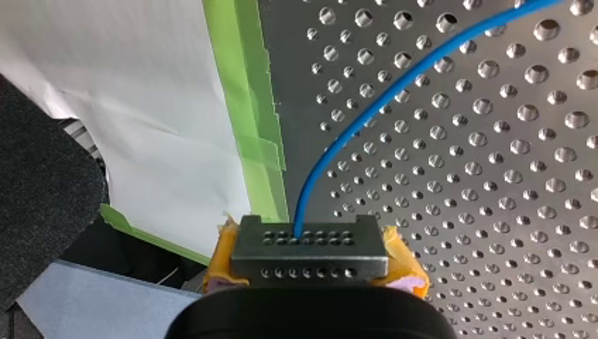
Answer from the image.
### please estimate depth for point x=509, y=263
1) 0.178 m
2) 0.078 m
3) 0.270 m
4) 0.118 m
3

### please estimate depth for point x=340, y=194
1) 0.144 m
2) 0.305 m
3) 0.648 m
2

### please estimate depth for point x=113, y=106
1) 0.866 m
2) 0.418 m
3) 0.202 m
2

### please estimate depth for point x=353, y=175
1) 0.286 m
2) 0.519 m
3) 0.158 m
1

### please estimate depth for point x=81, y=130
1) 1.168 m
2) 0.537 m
2

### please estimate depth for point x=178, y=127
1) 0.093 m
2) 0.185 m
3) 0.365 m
3

